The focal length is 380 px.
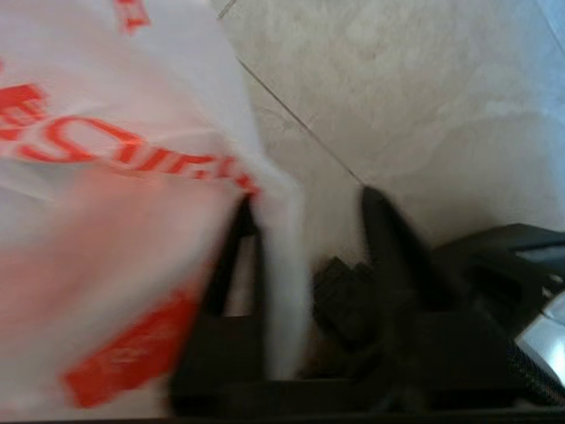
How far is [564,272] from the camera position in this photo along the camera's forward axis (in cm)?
25.6

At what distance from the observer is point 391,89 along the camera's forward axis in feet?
1.511

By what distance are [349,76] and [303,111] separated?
0.068 meters

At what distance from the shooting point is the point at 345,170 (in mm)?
470

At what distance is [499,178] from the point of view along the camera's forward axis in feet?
1.760

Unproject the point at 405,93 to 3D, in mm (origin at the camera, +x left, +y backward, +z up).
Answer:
(-148, -466, 143)

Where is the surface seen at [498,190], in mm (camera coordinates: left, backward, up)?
(-303, -540, 30)

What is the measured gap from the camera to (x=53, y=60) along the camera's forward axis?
0.558ft

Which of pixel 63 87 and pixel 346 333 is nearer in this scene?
pixel 63 87

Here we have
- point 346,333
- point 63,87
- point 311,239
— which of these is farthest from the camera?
point 311,239

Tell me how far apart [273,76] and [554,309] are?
328 mm

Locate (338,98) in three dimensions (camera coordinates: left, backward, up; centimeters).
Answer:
(-6.4, -44.5, 13.1)

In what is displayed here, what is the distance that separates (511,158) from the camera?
533mm

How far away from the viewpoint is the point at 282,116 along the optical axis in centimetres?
43.1

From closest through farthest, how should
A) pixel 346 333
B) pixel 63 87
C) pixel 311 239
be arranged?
pixel 63 87
pixel 346 333
pixel 311 239

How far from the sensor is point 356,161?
0.470 meters

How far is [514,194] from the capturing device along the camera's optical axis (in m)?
0.551

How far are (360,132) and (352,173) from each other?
0.049m

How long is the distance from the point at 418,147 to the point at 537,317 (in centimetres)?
28.2

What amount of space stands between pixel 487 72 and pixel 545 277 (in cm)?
33.1

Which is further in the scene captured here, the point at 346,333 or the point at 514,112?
the point at 514,112

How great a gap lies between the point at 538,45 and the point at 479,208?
221 mm

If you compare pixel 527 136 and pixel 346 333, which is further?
pixel 527 136
